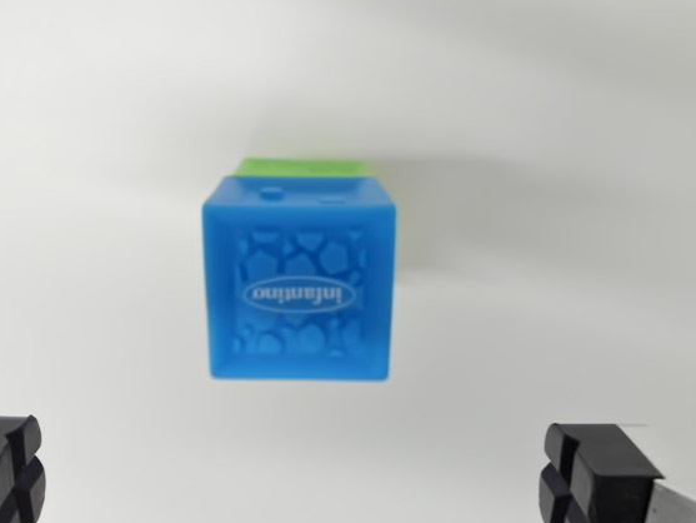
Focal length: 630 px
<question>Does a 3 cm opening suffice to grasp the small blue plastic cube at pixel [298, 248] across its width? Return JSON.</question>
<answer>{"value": false}</answer>
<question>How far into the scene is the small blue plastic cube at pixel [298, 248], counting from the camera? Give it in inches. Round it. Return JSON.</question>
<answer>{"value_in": 7}</answer>
